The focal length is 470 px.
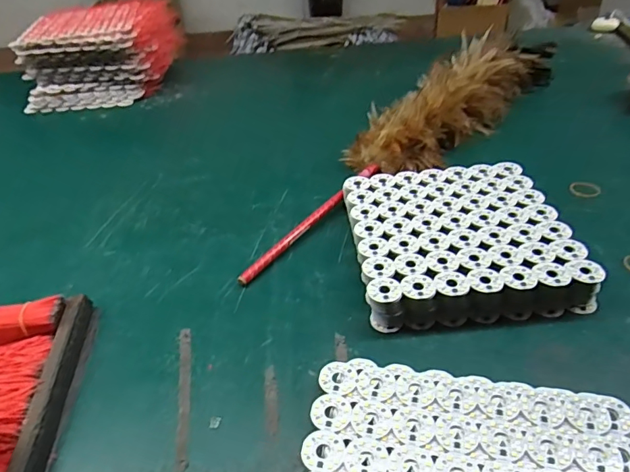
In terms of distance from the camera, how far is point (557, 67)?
0.998 meters

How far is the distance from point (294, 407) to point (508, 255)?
0.814 ft

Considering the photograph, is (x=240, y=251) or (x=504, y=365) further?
(x=240, y=251)

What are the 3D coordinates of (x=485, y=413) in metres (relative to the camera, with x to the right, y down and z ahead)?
(0.128, 0.132, 0.353)

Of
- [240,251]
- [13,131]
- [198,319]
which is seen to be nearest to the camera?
[198,319]

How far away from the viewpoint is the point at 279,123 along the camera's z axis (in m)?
0.834

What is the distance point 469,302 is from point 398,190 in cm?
17.5

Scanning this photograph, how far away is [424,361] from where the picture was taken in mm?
410

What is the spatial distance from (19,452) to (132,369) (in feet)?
0.335

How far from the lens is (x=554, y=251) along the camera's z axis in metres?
0.457

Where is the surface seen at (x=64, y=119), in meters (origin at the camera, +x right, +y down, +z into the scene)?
(-0.482, -0.224, 0.909)

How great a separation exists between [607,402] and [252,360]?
0.286 meters

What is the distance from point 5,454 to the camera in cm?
35.9

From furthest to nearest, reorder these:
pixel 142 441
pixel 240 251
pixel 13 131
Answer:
1. pixel 13 131
2. pixel 240 251
3. pixel 142 441

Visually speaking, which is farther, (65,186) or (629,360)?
(65,186)

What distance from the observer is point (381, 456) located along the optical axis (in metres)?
0.332

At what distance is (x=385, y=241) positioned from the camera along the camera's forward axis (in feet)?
1.589

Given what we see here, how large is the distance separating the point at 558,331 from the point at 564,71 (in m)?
0.767

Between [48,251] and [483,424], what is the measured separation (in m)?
0.522

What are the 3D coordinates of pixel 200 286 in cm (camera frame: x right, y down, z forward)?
(-12.4, 5.5, 50.9)

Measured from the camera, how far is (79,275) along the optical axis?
539 millimetres

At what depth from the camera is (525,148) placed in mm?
1008

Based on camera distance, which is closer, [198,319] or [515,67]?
[198,319]
